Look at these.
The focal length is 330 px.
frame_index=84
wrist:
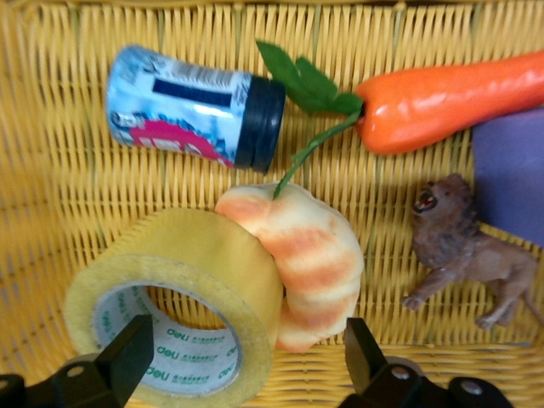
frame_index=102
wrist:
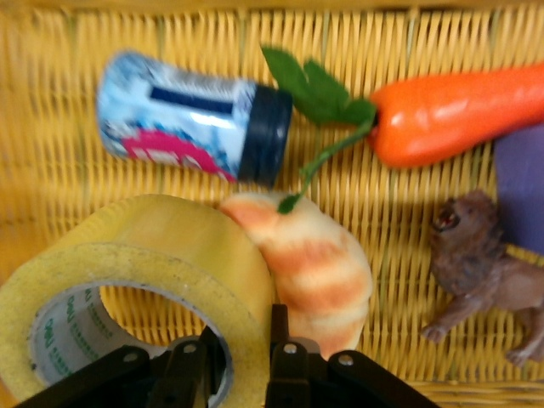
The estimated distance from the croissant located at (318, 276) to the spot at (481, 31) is 0.151 m.
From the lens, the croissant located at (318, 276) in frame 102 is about 0.156 m away.
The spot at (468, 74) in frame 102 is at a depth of 0.155 m.
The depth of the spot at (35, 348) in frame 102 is 0.122 m.
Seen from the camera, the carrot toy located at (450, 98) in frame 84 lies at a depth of 0.162 m.
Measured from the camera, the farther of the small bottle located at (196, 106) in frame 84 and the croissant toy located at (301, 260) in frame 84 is the croissant toy.
